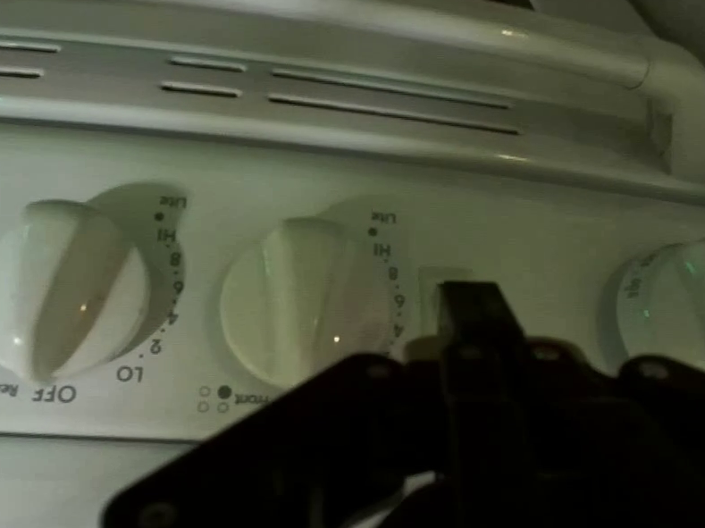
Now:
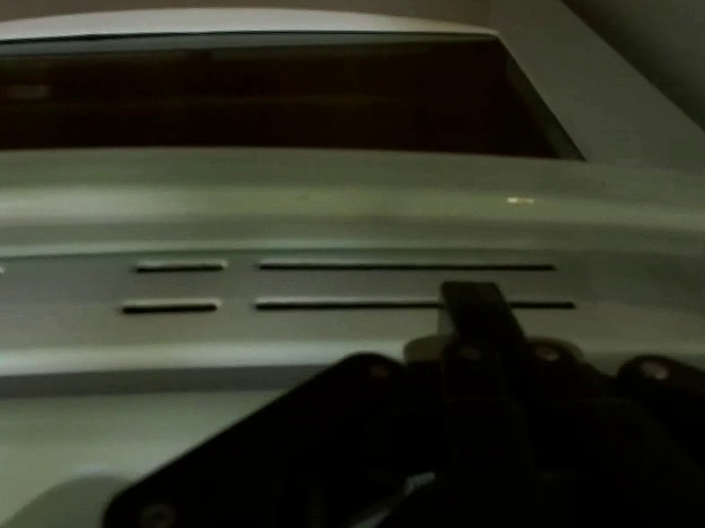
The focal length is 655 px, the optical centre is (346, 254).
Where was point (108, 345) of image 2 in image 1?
[152, 108]
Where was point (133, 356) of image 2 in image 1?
[171, 118]
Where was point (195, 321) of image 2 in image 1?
[220, 102]
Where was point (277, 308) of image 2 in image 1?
[287, 103]
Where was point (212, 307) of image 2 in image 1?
[233, 95]
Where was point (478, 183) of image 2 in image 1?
[457, 10]
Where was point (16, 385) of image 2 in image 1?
[79, 127]
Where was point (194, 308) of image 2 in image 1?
[219, 94]
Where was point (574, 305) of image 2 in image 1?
[518, 133]
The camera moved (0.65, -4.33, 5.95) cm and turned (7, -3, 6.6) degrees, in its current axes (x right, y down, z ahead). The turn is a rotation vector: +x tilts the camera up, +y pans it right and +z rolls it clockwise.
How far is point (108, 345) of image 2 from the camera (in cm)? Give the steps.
Match in image 1: (152, 108)
Lens distortion: small
Corrected for the turn = (152, 108) rotated by (-7, 3, -6.6) degrees = (181, 212)
Parallax in y = 212 - 345 = -133 px
Pixels from centre = 212 - 254 = -42 px
Depth = (focal length * move down - pixels from centre * move ahead) / parallax = (655 * (-4.33) - (-42) * 5.95) / (-133) = (-2836.15 - (-249.9)) / (-133) = -2586.25 / (-133) = 19.4 cm
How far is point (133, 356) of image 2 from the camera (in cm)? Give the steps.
Match in image 1: (171, 118)
Lens distortion: small
Corrected for the turn = (171, 118) rotated by (-7, 3, -6.6) degrees = (200, 219)
Parallax in y = 219 - 356 = -137 px
Pixels from centre = 219 - 254 = -35 px
Depth = (focal length * move down - pixels from centre * move ahead) / parallax = (655 * (-4.33) - (-35) * 5.95) / (-137) = (-2836.15 - (-208.25)) / (-137) = -2627.9 / (-137) = 19.2 cm
